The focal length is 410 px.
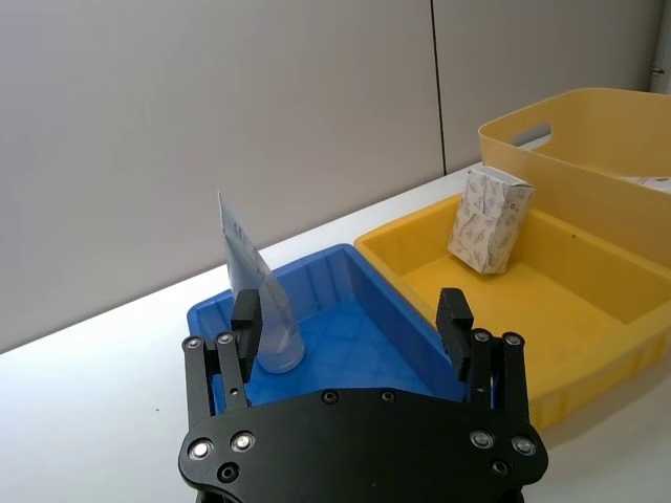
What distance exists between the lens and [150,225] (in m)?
0.474

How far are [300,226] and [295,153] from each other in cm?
10.5

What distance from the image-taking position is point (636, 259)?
321 millimetres

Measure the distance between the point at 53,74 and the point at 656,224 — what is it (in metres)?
0.519

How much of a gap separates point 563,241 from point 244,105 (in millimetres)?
354

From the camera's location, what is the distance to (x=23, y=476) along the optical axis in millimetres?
333

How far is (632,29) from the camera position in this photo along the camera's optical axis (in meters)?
0.678

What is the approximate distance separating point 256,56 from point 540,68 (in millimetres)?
446

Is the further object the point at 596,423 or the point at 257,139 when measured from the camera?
the point at 257,139

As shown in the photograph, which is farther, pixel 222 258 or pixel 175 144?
pixel 222 258

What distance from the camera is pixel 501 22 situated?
552mm

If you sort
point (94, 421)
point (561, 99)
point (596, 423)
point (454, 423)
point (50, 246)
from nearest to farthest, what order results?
1. point (454, 423)
2. point (596, 423)
3. point (94, 421)
4. point (50, 246)
5. point (561, 99)

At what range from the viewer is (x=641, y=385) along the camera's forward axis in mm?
309

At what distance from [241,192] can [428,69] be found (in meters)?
0.289

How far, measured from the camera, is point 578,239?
0.357 metres

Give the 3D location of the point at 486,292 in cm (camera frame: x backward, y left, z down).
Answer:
(-40.8, -15.1, 4.0)

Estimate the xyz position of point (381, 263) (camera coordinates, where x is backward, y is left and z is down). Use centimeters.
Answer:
(-37.5, -4.2, 1.0)

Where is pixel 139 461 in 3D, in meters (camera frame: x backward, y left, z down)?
(-0.330, 0.157, 0.169)

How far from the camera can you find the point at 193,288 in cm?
50.6

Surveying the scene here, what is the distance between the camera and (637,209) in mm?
315

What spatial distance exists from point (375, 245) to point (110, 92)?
0.980ft

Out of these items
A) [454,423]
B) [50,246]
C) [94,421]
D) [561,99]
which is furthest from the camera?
[561,99]

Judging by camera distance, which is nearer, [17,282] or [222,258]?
[17,282]
